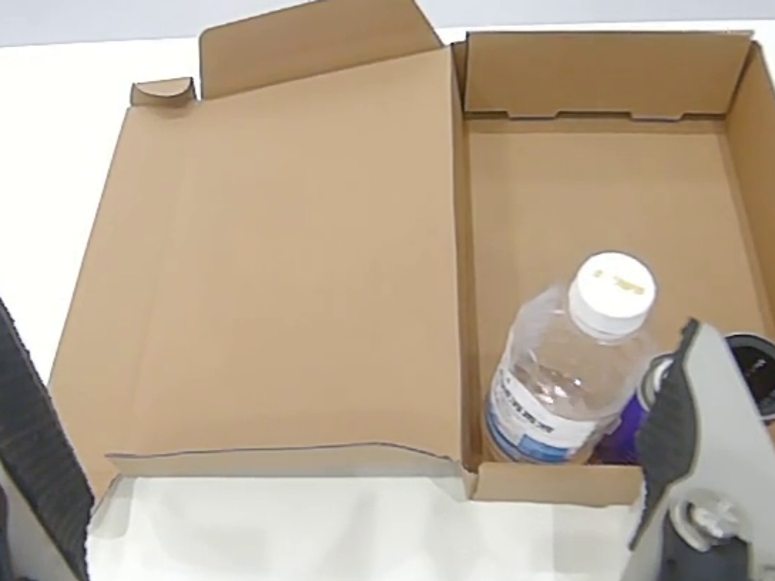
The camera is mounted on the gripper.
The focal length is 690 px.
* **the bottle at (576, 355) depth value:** 11.3 inches
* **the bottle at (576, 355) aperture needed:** 2.3 inches
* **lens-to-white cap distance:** 10.3 inches
